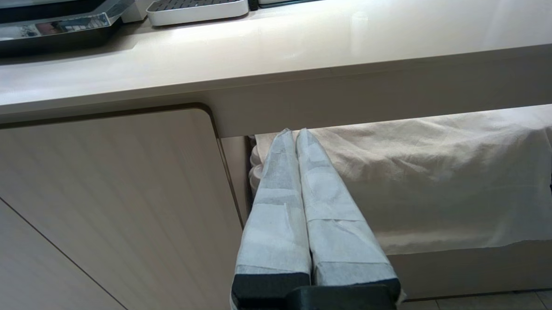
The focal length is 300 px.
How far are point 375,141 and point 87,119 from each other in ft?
1.951

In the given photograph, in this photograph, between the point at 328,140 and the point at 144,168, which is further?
the point at 328,140

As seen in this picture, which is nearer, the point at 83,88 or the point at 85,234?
the point at 83,88

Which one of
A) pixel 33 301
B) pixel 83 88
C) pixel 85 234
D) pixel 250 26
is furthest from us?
pixel 33 301

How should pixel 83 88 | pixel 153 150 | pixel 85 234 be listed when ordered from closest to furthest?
pixel 83 88 < pixel 153 150 < pixel 85 234

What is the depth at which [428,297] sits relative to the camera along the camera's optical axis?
3.222ft

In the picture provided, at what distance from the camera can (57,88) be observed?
1.383 ft

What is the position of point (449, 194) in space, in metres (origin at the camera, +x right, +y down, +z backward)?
(0.413, 0.095, -0.727)

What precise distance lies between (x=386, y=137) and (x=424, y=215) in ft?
0.705

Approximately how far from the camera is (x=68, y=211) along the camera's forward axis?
0.565 metres

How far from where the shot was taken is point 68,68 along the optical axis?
46.9cm

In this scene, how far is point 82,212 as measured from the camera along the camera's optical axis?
0.568m

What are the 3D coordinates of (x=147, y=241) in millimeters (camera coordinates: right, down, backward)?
(-275, 184, -639)

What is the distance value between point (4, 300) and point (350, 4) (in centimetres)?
114.9

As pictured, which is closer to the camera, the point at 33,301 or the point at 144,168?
the point at 144,168

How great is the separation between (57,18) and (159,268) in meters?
0.558

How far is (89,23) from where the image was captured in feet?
1.537

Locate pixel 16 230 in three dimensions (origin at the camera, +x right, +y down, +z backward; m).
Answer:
(-0.531, 0.156, -0.601)

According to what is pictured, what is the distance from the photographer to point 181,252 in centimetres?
67.4

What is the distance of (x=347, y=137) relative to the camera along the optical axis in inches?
29.16

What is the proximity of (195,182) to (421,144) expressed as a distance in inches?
20.85

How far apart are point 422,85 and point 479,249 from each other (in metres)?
0.580

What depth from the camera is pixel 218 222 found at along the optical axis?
1.977 ft
